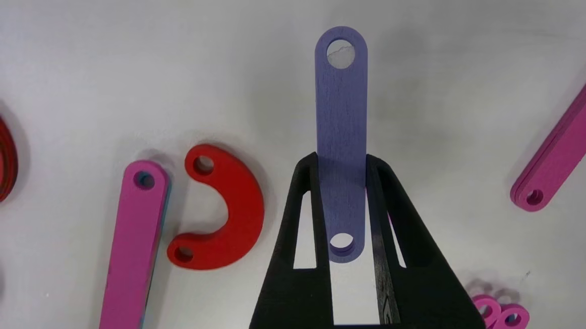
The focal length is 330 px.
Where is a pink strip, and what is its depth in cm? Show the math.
Position in the image: (142, 199)
Edges: (110, 256), (153, 264)
Apparent span = √((153 − 110)² + (264 − 256)²) = 44 px
Actual span ≈ 2.2 cm
Depth = focal length × actual span / apparent span = 330 × 2.2 / 44 = 16.5 cm
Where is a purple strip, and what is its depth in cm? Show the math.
Position in the image: (341, 83)
Edges: (317, 144), (365, 144)
Apparent span = 365 − 317 = 48 px
Actual span ≈ 1.8 cm
Depth = focal length × actual span / apparent span = 330 × 1.8 / 48 = 12.4 cm
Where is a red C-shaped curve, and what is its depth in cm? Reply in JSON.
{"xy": [209, 251], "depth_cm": 17.1}
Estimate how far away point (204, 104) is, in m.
0.15
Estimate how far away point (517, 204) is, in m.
0.17
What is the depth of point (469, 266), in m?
0.19
